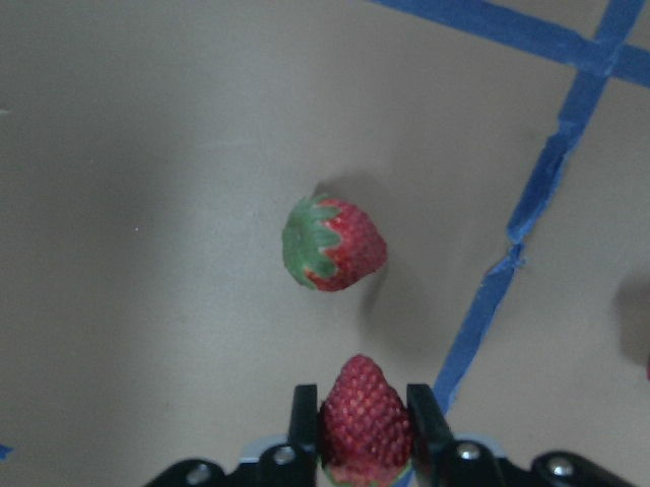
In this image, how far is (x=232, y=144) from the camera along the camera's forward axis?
163 millimetres

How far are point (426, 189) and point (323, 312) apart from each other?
6.1 centimetres

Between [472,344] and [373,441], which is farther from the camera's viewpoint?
[472,344]

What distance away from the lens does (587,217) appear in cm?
15.9

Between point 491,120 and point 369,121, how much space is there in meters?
0.039

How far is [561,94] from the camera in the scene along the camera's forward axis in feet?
0.484

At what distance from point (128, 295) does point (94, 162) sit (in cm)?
5.3

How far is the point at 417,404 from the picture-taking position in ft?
0.468

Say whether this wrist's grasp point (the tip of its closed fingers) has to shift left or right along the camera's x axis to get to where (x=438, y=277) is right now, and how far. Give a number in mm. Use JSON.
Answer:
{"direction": "right", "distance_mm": 28}

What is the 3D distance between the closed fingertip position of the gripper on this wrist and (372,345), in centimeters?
3.0

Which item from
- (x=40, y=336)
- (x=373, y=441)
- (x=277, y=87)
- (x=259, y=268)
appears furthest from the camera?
(x=40, y=336)

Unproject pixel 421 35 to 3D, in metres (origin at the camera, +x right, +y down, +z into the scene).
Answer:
(0.030, -0.065, 0.146)

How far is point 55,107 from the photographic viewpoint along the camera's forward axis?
6.49 inches

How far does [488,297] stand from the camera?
6.79 inches

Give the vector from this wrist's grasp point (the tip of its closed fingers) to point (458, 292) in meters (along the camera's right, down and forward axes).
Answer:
(0.036, -0.040, 0.012)

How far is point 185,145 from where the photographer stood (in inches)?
6.48

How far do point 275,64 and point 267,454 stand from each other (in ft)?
0.381

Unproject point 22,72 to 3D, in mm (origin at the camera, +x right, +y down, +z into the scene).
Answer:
(-105, -60, 162)

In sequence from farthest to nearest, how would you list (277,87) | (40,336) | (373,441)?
(40,336) > (277,87) > (373,441)

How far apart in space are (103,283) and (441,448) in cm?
14.1

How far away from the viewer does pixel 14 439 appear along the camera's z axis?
220mm

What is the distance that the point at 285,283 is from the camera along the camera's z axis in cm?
17.9

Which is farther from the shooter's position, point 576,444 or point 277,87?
point 576,444

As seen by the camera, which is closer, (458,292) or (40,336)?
(458,292)

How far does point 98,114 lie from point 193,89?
3.6cm

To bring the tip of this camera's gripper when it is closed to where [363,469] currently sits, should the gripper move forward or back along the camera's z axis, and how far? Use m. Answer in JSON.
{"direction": "back", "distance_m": 0.032}

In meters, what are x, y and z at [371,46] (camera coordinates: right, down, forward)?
(0.014, -0.063, 0.148)
